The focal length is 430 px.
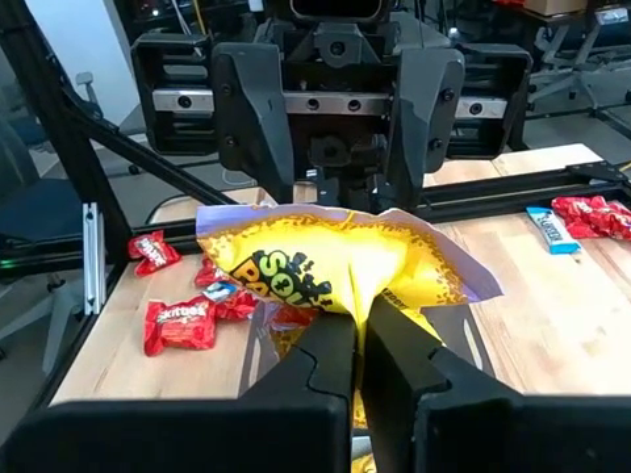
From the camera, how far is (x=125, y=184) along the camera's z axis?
2.88 meters

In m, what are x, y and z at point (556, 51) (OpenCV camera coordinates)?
(1.619, -1.241, 2.822)

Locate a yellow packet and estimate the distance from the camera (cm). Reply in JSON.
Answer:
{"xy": [330, 273], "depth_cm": 8.7}

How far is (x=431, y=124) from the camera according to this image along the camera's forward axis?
0.19 m

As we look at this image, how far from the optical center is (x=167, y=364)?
47.3 cm

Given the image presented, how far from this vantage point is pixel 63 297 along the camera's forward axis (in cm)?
170.9

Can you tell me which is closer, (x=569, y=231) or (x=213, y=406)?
(x=213, y=406)

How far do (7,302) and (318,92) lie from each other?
7.743 ft

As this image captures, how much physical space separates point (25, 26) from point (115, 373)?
1.305 feet

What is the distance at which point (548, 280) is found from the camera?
0.49 metres

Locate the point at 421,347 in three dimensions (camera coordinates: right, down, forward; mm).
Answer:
(18, 19, 73)

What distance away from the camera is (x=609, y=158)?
230.4cm

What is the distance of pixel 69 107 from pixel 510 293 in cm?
57.0

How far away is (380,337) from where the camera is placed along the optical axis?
0.08 metres

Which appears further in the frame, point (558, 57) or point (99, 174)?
point (558, 57)

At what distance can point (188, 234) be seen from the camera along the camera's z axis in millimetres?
666

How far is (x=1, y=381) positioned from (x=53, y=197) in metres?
0.73

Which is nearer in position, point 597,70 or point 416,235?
point 416,235
